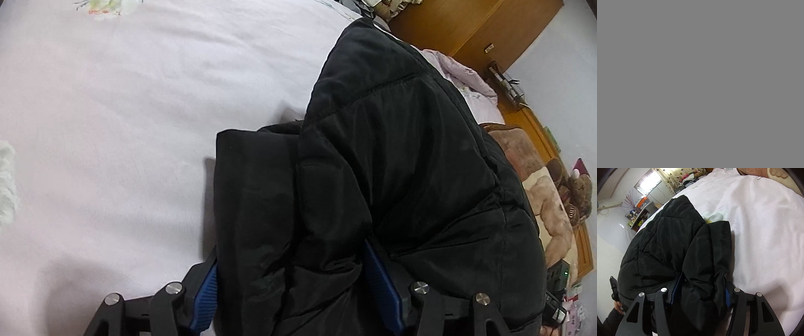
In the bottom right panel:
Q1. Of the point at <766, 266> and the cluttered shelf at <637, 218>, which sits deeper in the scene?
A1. The cluttered shelf at <637, 218> is further away.

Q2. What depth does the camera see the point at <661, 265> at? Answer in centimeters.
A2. 10.8 cm, roughly.

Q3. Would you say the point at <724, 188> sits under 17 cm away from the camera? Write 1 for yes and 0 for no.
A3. 0

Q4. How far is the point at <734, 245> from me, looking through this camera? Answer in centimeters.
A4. About 11.1 cm from the camera.

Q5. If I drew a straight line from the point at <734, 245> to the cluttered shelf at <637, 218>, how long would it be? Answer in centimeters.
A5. It comes to 191.4 cm.

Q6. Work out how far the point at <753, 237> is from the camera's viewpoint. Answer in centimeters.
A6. Its depth is about 9.7 cm.

